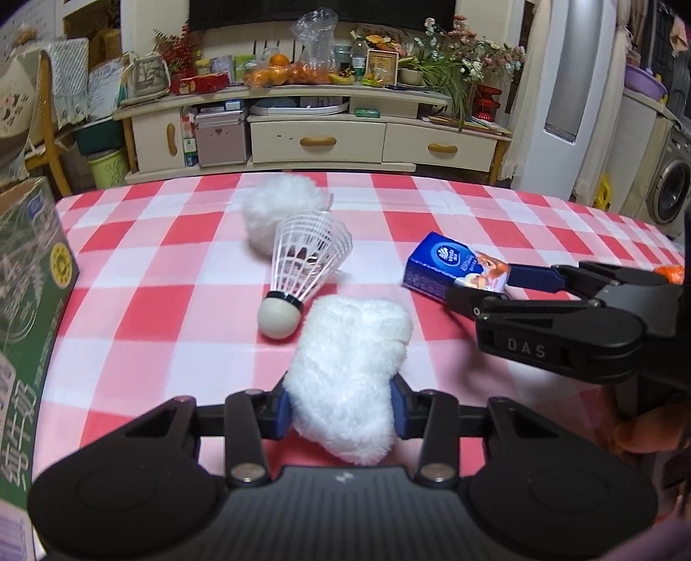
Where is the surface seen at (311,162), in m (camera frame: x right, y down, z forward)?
(-0.122, -0.522, 1.149)

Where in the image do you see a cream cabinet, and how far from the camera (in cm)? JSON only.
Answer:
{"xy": [320, 137], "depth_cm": 108.1}

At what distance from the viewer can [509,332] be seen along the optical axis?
0.128 metres

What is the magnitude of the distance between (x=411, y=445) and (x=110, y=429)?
0.532ft

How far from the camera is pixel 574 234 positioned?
32.0 cm

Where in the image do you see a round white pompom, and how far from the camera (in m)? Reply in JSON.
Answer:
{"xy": [277, 211], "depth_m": 0.209}

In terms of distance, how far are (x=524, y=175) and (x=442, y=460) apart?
4.763ft

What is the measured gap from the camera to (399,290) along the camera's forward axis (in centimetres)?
22.6

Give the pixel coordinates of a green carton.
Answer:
[30, 310]

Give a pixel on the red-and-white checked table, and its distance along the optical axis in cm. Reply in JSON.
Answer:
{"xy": [143, 310], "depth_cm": 19.6}

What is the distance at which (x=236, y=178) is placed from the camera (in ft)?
1.117

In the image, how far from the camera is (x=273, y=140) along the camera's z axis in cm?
106.6

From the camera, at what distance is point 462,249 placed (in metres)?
0.209

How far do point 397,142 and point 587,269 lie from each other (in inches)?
43.75

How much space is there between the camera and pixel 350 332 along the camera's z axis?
0.128 metres

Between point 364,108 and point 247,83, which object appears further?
point 364,108

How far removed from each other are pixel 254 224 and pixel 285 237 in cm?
3.0

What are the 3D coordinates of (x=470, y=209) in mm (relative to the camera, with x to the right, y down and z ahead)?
(140, -100, 326)

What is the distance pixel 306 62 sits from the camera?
3.019 ft

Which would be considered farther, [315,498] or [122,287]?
[122,287]

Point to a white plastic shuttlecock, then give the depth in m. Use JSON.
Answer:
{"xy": [305, 269], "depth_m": 0.195}

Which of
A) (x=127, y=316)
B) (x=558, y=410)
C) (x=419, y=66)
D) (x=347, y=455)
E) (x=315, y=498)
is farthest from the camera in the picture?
(x=419, y=66)
